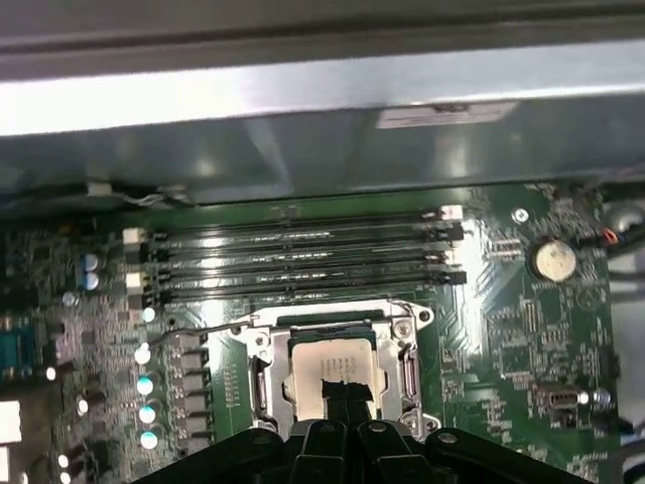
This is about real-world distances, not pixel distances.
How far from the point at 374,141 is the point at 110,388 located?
181mm

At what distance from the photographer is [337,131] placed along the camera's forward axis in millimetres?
99

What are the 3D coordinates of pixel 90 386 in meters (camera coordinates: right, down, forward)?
(-0.117, 0.070, 0.200)

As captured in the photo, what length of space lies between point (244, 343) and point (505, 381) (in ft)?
0.44

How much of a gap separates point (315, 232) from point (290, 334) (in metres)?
0.05

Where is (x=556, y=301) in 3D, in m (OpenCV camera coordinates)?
(0.120, 0.028, 0.202)

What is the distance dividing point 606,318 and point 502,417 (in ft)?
0.24

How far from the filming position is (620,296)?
0.714 feet

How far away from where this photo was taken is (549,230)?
202 millimetres

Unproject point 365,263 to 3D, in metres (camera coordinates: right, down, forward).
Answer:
(0.022, 0.008, 0.200)

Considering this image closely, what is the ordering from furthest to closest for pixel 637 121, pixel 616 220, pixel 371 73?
pixel 616 220
pixel 637 121
pixel 371 73

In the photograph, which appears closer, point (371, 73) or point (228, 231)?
point (371, 73)

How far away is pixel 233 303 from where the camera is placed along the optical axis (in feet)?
0.66

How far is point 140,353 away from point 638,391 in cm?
26.3

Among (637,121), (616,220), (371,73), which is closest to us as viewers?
(371,73)

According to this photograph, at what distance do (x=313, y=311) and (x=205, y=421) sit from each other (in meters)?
0.08

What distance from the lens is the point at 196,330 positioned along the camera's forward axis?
0.652 ft

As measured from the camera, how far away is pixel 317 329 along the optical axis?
0.20 metres

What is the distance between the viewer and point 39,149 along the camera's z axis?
0.11 metres

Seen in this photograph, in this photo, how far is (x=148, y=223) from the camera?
0.656ft

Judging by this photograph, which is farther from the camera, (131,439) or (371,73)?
(131,439)

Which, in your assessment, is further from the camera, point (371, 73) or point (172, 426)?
point (172, 426)

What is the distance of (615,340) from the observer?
0.22 metres
